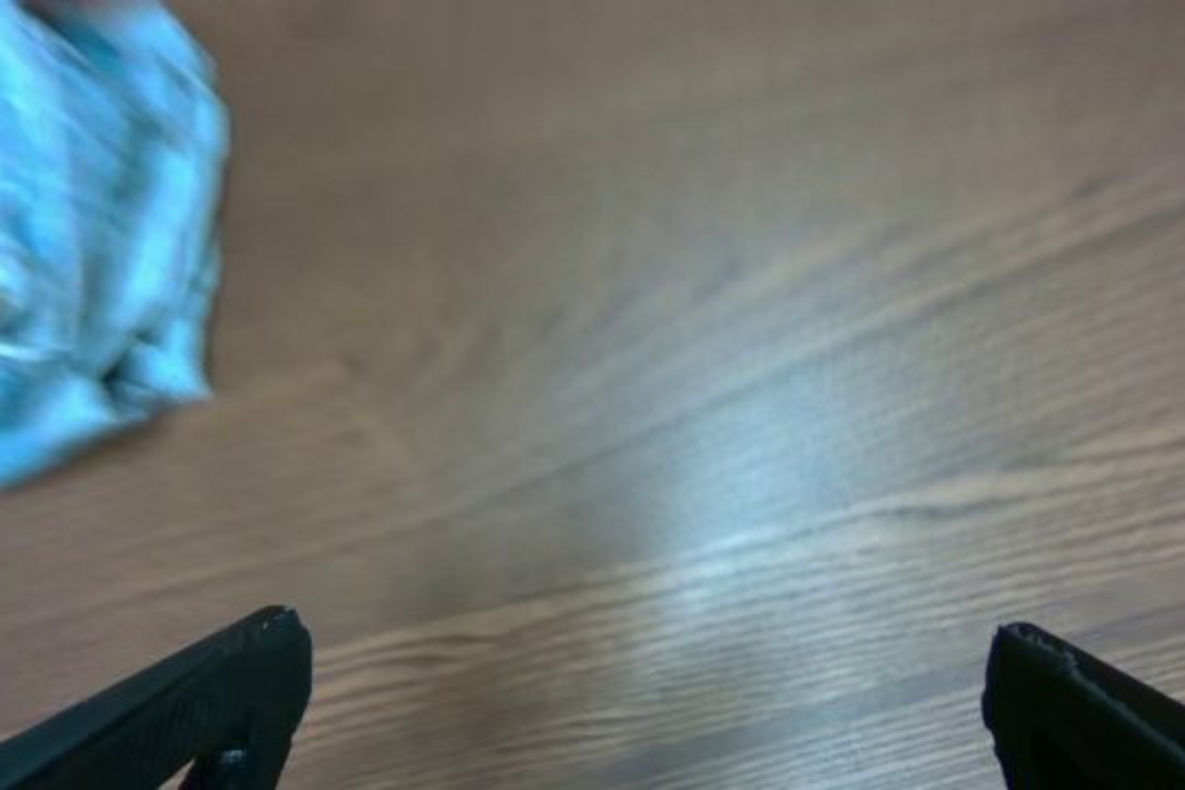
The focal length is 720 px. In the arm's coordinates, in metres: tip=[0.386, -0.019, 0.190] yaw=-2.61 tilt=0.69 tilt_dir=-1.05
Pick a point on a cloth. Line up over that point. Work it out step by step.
Cloth: at (86, 110)
Spot straight below the gripper: (644, 592)
Gap right in the image ~ -0.232 m
Gap up in the image ~ 0.190 m
Image right, in the arm's axes = (cos(yaw), sin(yaw)) = (cos(-2.61), sin(-2.61)) = (-0.862, -0.507)
Image up, in the arm's axes = (-sin(yaw), cos(yaw)) = (0.507, -0.862)
Move = gap right * image right + gap up * image up = -0.232 * (-0.862, -0.507) + 0.190 * (0.507, -0.862) = (0.296, -0.046) m
Target = tip + move = (0.386, -0.019) + (0.296, -0.046) = (0.682, -0.065) m
Length of the move = sqrt(0.296**2 + (-0.046)**2) = 0.300 m
Lined up already (within 0.02 m)? 0.300 >= 0.02, so no
